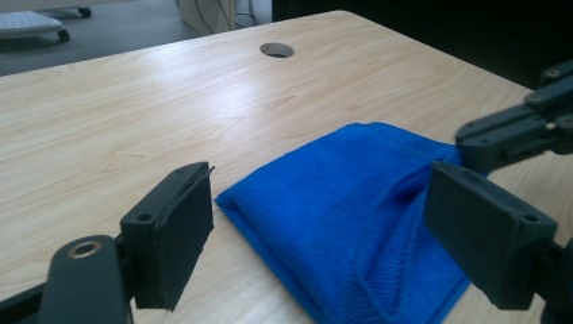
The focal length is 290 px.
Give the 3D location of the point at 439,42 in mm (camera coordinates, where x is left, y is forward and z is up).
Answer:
(-597, 1139, 468)

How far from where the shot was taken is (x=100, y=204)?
0.204 m

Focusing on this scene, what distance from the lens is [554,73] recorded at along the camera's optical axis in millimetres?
169

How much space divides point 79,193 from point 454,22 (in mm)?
1270

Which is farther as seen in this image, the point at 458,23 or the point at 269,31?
the point at 458,23

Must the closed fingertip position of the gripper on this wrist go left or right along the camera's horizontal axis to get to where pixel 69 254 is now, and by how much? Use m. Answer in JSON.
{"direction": "left", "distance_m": 0.054}

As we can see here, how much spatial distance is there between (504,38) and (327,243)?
1.135 metres

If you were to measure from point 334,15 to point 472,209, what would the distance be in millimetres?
559

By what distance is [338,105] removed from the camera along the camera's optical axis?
12.97 inches

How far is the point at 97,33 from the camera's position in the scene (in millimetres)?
1614

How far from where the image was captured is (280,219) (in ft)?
0.593

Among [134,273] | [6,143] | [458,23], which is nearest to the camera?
[134,273]

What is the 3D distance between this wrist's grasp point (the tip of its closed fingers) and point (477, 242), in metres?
0.057

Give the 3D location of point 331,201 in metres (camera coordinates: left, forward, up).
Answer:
(-0.030, 0.199, -0.027)

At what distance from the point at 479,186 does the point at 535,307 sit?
18.1 centimetres

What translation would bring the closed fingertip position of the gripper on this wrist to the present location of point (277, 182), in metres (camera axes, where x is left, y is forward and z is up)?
(0.016, 0.090, -0.007)

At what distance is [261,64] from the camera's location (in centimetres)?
37.9

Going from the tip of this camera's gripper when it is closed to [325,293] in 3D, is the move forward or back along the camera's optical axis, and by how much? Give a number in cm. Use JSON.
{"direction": "forward", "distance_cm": 3.9}

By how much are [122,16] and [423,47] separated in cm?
194.8

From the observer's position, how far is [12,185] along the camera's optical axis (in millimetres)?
206

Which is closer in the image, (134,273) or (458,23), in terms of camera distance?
(134,273)

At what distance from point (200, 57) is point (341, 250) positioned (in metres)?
0.310

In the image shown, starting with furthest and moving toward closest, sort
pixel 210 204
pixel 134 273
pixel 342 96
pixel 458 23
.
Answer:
pixel 458 23 > pixel 342 96 > pixel 210 204 > pixel 134 273

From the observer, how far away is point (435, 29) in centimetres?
113.6

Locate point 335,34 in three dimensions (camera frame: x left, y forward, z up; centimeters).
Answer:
(-8.0, 48.4, 21.1)

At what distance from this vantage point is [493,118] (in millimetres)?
163

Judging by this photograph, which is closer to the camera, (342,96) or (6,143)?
(6,143)
